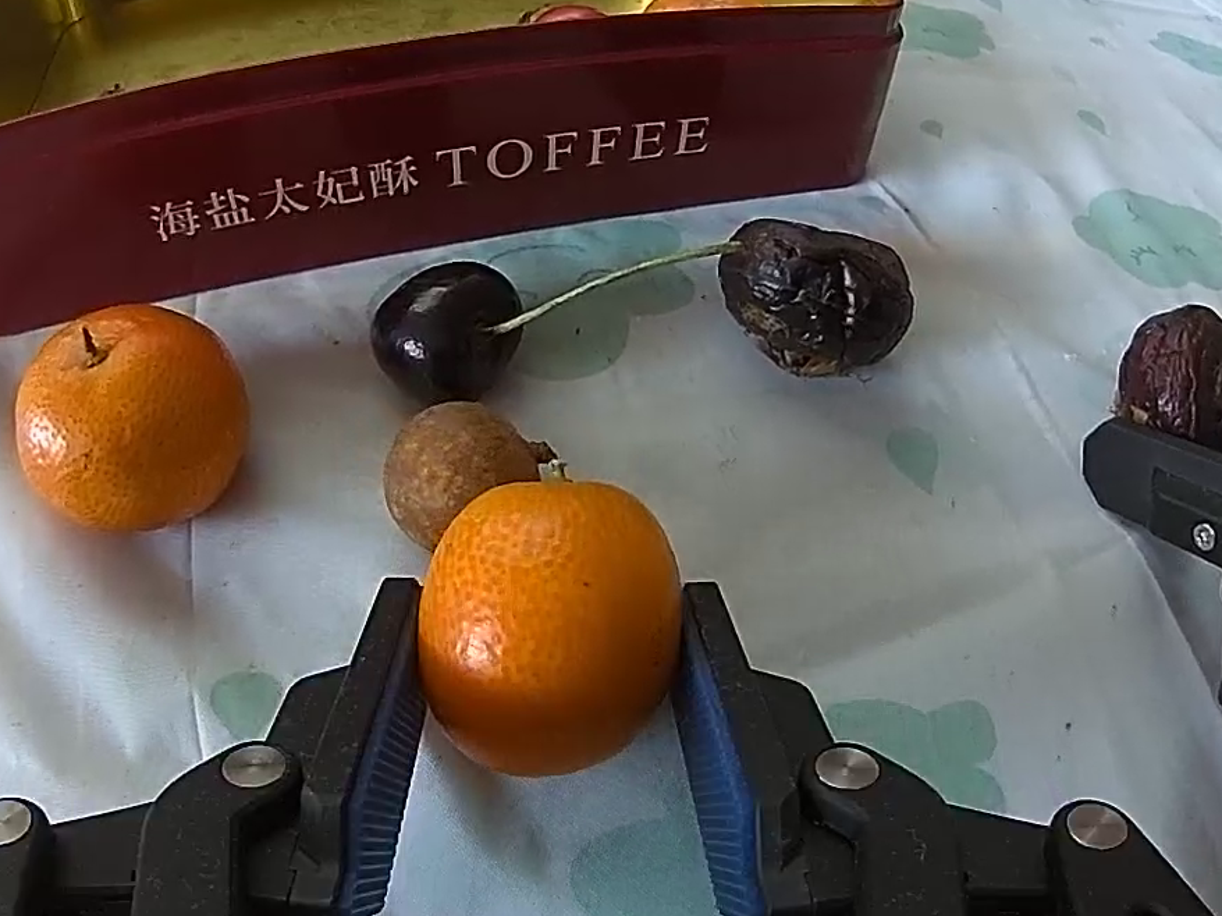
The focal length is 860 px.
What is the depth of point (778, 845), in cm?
6.9
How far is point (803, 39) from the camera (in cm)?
17.1
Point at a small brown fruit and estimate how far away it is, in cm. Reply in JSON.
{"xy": [453, 453], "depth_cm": 12.8}
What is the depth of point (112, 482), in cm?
12.1
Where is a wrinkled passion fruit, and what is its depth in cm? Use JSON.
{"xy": [1179, 384], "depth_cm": 13.1}
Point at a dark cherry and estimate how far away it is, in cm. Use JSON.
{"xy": [437, 347], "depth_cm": 14.5}
